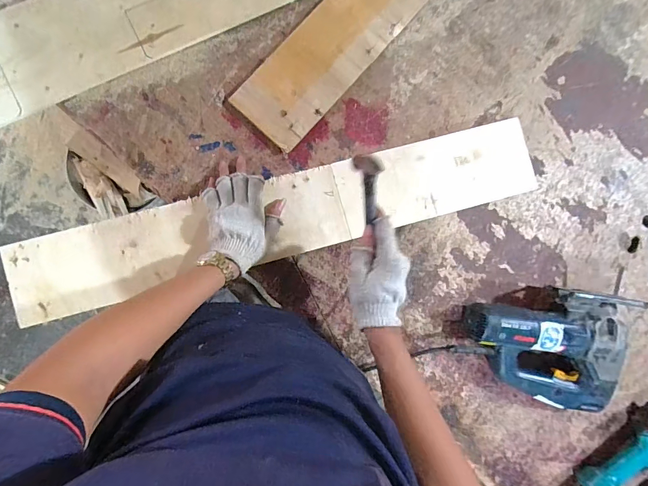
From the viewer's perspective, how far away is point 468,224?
0.656 metres

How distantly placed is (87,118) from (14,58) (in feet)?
0.427

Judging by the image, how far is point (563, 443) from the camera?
67.0 centimetres

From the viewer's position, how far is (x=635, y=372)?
689mm

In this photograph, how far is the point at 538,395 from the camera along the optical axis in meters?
0.636

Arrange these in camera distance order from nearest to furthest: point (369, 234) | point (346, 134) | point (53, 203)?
point (369, 234)
point (346, 134)
point (53, 203)

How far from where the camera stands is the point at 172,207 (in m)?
0.551

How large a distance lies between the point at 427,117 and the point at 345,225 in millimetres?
238

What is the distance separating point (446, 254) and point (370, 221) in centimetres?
22.5

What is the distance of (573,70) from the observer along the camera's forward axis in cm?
69.3

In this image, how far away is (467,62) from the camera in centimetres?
65.7

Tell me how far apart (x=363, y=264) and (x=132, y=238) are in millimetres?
356

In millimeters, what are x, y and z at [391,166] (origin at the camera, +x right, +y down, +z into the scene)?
(105, -122, 605)

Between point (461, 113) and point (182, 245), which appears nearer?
point (182, 245)

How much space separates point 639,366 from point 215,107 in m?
0.839

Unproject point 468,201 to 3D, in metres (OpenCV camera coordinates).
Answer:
(0.236, -0.069, 0.643)

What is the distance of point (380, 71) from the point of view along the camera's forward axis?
0.633m

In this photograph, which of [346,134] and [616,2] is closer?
[346,134]

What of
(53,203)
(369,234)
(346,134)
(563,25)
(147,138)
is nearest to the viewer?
(369,234)

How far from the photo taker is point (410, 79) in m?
0.642

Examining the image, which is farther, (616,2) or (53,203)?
(53,203)

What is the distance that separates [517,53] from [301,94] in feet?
1.275

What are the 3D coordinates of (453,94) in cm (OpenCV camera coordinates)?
(21.6, -25.2, 65.3)
